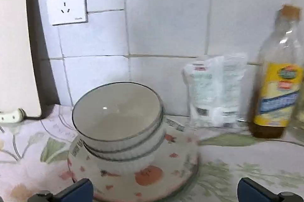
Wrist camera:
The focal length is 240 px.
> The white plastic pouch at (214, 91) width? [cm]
10 cm
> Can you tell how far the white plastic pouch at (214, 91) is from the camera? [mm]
411 mm
